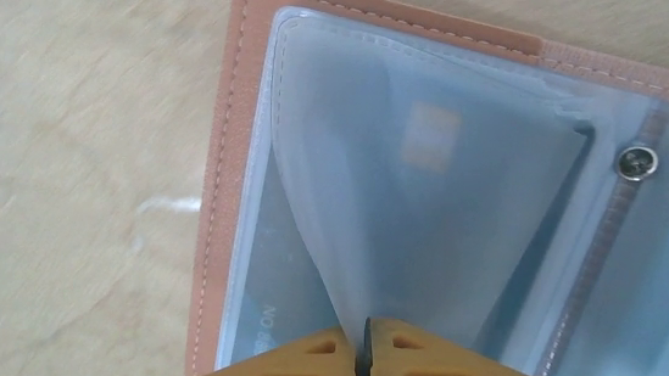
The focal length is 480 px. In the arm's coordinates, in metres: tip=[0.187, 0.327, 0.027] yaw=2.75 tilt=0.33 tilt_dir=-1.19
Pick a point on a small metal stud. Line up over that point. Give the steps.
Small metal stud: at (635, 161)
Where the gripper would land: (382, 304)
Error right in the picture ≈ 0.048 m
Error up in the picture ≈ 0.036 m
Picture right, in the arm's axes = (cos(yaw), sin(yaw)) = (cos(2.75), sin(2.75)) = (-0.924, 0.382)
Picture up, in the arm's axes = (-sin(yaw), cos(yaw)) = (-0.382, -0.924)
Move = error right × picture right + error up × picture up = 0.048 × (-0.924, 0.382) + 0.036 × (-0.382, -0.924) = (-0.058, -0.015) m
New position = tip + move = (0.187, 0.327) + (-0.058, -0.015) = (0.129, 0.312) m
Distance to move = √((-0.058)² + (-0.015)²) = 0.060 m
Lined up before the move (within 0.02 m)? 0.060 ≥ 0.02, so no
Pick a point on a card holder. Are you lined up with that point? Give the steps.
Card holder: at (234, 125)
Where the gripper would land: (382, 304)
Error right in the picture ≈ -0.032 m
Error up in the picture ≈ 0.040 m
Picture right, in the arm's axes = (cos(yaw), sin(yaw)) = (cos(2.75), sin(2.75)) = (-0.924, 0.382)
Picture up, in the arm's axes = (-sin(yaw), cos(yaw)) = (-0.382, -0.924)
Move = error right × picture right + error up × picture up = -0.032 × (-0.924, 0.382) + 0.040 × (-0.382, -0.924) = (0.014, -0.049) m
New position = tip + move = (0.187, 0.327) + (0.014, -0.049) = (0.201, 0.278) m
Distance to move = √(0.014² + (-0.049)²) = 0.051 m
Lined up (within 0.02 m)? 0.051 ≥ 0.02, so no
